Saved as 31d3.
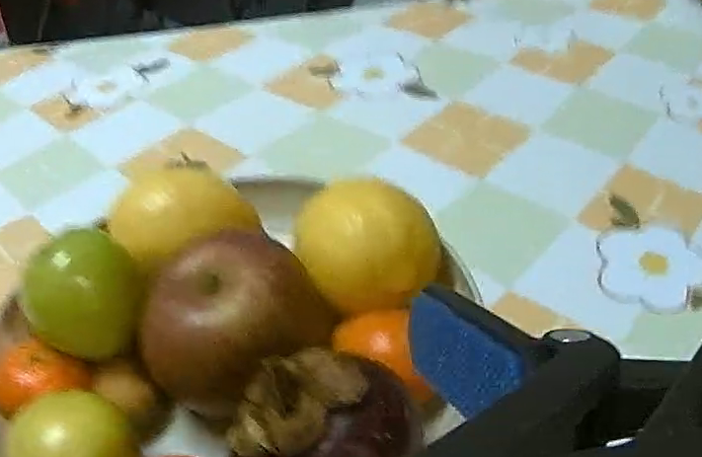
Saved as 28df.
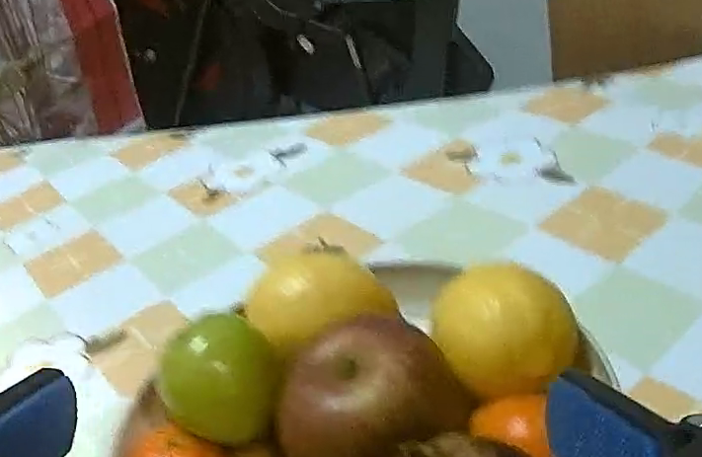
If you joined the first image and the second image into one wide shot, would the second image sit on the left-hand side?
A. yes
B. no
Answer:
A
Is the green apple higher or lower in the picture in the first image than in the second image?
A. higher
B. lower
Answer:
A
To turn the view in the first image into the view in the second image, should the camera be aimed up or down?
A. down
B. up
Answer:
B
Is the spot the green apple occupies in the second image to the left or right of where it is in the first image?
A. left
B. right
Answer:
B
